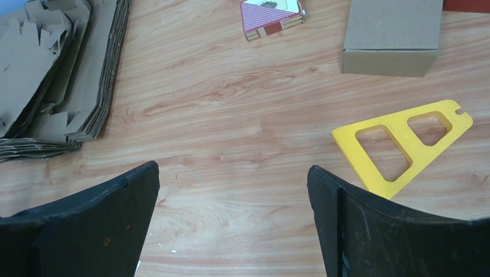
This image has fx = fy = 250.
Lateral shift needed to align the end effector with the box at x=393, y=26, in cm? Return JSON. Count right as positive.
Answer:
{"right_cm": 17.1}
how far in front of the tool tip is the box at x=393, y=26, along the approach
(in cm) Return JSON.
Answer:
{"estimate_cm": 18.4}
